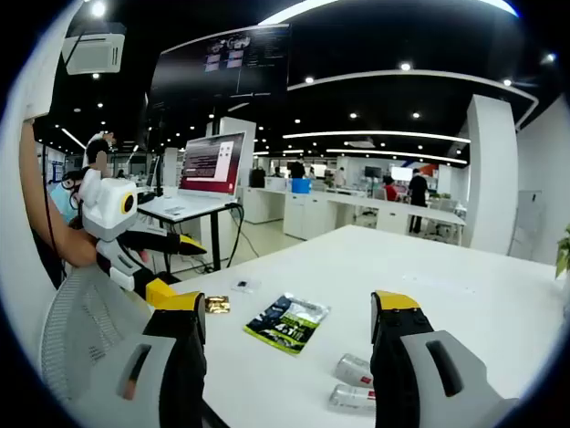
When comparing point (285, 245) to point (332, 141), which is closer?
point (285, 245)

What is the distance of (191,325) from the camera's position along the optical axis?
7.2cm

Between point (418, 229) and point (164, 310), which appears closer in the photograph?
point (164, 310)

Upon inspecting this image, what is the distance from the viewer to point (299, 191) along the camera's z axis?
10.882 ft

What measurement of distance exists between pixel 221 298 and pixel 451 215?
10.209 ft

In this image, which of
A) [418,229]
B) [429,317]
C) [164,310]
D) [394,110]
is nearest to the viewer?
[164,310]

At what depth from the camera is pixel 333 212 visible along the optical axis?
3.041 m

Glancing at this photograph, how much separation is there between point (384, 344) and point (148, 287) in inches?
8.58

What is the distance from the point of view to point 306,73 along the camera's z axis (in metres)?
2.571

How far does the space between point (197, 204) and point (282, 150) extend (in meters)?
5.060

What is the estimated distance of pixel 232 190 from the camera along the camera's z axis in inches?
24.25

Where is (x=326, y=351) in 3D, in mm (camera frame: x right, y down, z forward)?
(69, 230, 256)

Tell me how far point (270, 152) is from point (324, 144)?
1.552 m

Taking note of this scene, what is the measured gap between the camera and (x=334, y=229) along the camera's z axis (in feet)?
10.407

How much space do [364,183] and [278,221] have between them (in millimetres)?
2835

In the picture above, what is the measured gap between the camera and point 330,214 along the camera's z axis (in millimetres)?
2988

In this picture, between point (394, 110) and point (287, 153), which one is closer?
point (394, 110)

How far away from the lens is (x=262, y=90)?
20.87 inches

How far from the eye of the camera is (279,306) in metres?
0.382

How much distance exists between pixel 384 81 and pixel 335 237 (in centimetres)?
308.8

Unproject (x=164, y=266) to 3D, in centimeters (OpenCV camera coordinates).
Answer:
(-112.8, 49.9, 150.8)

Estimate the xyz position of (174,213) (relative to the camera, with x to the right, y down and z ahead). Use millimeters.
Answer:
(-292, -2, 452)

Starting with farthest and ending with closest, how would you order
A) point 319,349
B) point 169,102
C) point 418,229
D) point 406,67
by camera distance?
point 418,229, point 406,67, point 169,102, point 319,349
